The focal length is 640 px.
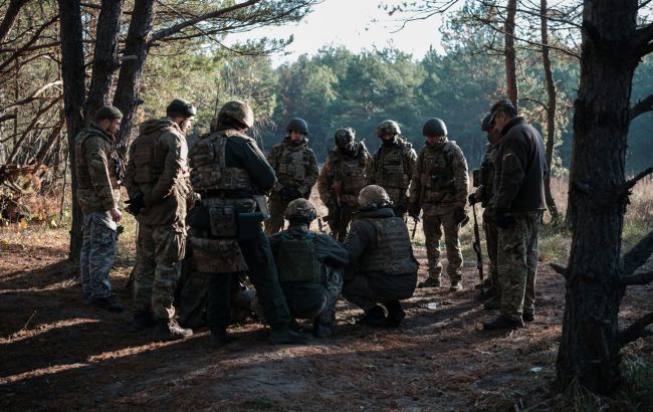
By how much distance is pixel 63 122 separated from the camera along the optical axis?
12.4 m

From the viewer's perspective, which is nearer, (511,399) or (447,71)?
(511,399)

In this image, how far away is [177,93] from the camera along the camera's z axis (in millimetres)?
15922

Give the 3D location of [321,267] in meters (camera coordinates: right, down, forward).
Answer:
(-0.04, 0.57, 5.91)

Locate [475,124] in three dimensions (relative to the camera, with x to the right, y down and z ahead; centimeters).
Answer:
(1344, -737, 5725)

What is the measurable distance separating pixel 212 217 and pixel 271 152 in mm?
3597

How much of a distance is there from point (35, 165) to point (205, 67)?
13.3ft

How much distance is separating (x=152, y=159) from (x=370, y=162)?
3731 millimetres

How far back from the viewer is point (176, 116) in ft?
20.6

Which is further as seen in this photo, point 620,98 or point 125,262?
point 125,262

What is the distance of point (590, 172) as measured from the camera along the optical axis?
3.85 meters

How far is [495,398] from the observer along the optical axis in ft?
13.7

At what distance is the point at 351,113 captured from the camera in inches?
2399

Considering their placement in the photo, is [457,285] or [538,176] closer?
[538,176]

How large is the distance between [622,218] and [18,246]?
9703 mm

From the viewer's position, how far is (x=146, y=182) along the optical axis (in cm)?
604

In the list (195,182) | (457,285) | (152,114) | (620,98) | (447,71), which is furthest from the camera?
(447,71)

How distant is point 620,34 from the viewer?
371 centimetres

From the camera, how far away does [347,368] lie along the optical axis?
196 inches

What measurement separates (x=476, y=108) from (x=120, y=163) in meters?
54.7

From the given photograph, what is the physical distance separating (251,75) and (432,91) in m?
26.2

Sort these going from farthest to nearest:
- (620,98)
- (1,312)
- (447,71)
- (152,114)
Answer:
(447,71) → (152,114) → (1,312) → (620,98)

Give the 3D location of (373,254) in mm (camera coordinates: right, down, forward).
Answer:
(463, 483, 6297)
